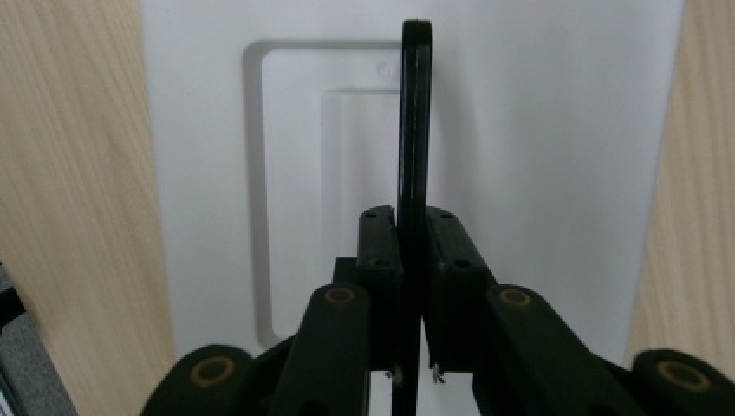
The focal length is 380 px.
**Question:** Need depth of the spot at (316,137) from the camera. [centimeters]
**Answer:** 13.1 cm

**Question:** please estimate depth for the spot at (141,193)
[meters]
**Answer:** 0.157 m

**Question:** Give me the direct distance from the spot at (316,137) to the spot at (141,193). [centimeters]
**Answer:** 8.3 cm

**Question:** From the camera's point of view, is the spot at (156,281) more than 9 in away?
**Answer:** No

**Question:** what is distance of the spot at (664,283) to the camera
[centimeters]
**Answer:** 16.7 cm

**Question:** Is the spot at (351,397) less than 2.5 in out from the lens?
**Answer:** Yes

